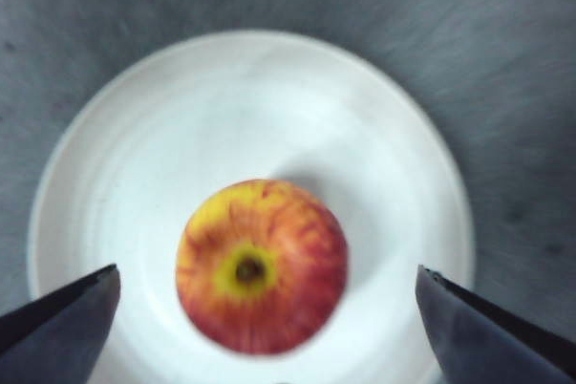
Question: What's the distance to the apple at pixel column 260, row 266 from the camera position?
A: 90.1 centimetres B: 50.0 centimetres C: 27.7 centimetres D: 15.4 centimetres
Answer: D

Question: Find the gripper displacement, left-right and up-down in the camera view, that aligns it with the plate at pixel column 252, row 110.
A: left by 1.3 centimetres, then up by 3.2 centimetres B: left by 1.3 centimetres, then down by 3.2 centimetres
Answer: A

Question: How far apart sideways are the gripper tips and the apple at pixel column 260, row 266, and in what direction? Measure in cm.
Answer: left by 0.6 centimetres

Question: Is the plate at pixel column 252, row 110 still farther away than 6.7 centimetres along the line the tool tip is pointing?
A: Yes B: No
Answer: A

